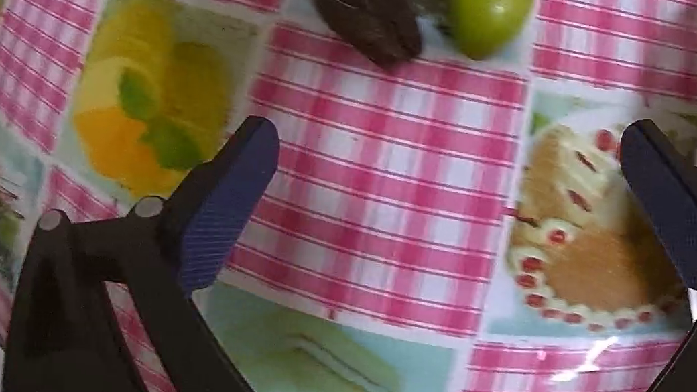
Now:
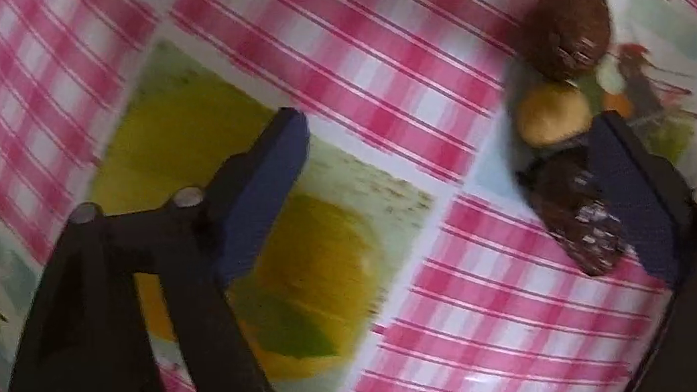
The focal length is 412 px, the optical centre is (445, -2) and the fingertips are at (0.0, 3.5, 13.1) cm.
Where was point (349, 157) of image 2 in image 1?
[207, 12]
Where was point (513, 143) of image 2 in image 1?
out of view
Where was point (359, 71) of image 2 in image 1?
out of view
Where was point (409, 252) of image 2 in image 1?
[245, 68]
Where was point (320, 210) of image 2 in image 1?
[191, 49]
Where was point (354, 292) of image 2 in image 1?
[212, 106]
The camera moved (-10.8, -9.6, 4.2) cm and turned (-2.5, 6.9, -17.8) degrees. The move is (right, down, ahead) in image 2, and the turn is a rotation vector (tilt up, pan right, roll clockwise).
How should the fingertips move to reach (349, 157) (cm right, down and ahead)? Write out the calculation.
Match in image 1: (207, 12)
Lens distortion: too large to triangulate
Depth ≈ 12.9 cm
Right of the camera ≈ -3.2 cm
Down from the camera ≈ 5.4 cm
Offset = (right, down, depth) - fingertips = (-3.2, 5.4, 12.9) - (0.0, 3.5, 13.1) = (-3.2, 1.9, -0.2) cm
Would the fingertips close on that exact spot? no
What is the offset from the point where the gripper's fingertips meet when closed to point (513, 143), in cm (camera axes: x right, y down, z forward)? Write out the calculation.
Match in image 1: out of view, so can't triangulate
Depth ≈ 14.7 cm
Right of the camera ≈ 2.6 cm
Down from the camera ≈ 5.4 cm
Offset = (right, down, depth) - fingertips = (2.6, 5.4, 14.7) - (0.0, 3.5, 13.1) = (2.6, 1.9, 1.6) cm
Would the fingertips close on that exact spot? no
